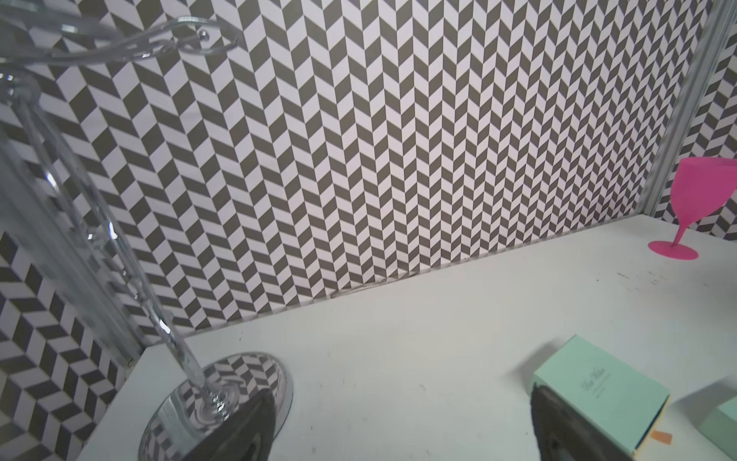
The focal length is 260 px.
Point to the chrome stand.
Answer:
(215, 394)

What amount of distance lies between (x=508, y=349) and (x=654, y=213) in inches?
27.21

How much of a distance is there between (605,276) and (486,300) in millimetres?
222

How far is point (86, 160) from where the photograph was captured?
0.32m

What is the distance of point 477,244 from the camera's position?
581 millimetres

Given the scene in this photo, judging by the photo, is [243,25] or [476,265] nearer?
[243,25]

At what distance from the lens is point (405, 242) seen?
52.6 centimetres

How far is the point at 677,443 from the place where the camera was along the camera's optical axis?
23.8 cm

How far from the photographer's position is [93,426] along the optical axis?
0.35m

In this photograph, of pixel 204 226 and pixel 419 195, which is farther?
pixel 419 195

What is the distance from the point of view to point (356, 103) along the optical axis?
1.277ft

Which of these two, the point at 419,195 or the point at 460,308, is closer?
the point at 460,308

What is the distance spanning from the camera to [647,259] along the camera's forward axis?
19.20 inches

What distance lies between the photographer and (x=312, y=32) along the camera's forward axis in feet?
1.11

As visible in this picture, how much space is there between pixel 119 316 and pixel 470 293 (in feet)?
1.85

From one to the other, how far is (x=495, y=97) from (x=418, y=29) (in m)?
0.18

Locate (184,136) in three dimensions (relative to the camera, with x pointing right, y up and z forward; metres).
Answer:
(-0.261, 0.127, 0.342)

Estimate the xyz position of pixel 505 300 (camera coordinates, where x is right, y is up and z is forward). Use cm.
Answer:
(20.3, -9.3, 42.4)
